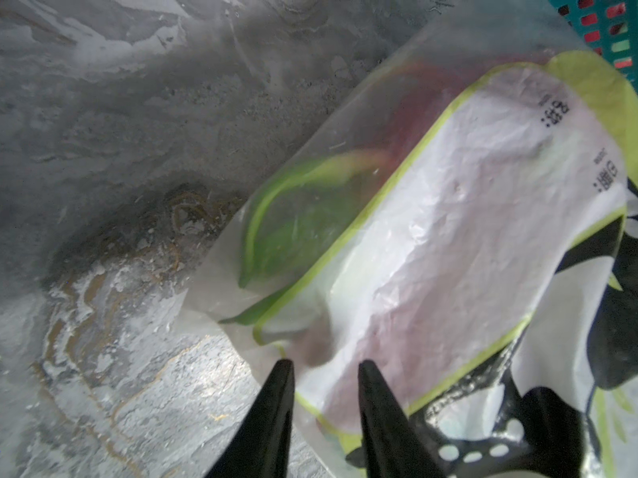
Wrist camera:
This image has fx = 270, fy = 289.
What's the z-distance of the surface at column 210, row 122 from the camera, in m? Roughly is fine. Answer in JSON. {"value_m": 0.14}
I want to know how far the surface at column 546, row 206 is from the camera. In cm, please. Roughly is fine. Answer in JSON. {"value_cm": 9}
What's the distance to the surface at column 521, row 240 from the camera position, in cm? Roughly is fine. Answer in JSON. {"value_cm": 9}
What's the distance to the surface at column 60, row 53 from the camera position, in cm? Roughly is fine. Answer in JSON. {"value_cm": 11}
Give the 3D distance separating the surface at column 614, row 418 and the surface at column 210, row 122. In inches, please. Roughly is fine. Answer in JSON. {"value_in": 8}
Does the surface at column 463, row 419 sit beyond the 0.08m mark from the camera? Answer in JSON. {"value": true}
